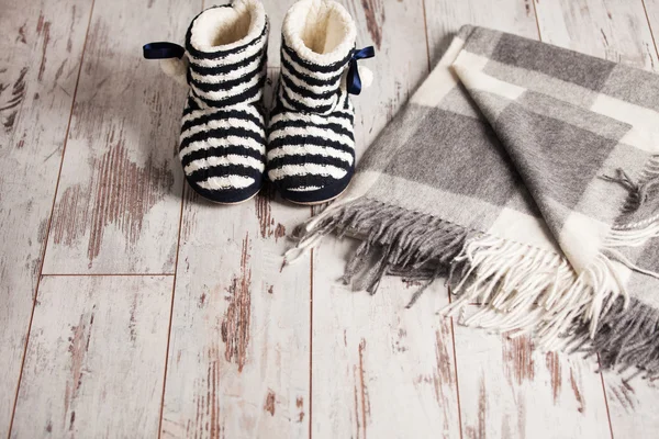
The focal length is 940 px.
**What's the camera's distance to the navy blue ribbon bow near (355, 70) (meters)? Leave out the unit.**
1.27

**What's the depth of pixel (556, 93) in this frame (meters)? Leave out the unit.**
1.38

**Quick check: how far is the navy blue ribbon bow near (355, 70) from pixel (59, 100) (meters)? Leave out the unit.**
0.46

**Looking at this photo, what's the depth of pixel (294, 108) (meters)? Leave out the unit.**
1.29

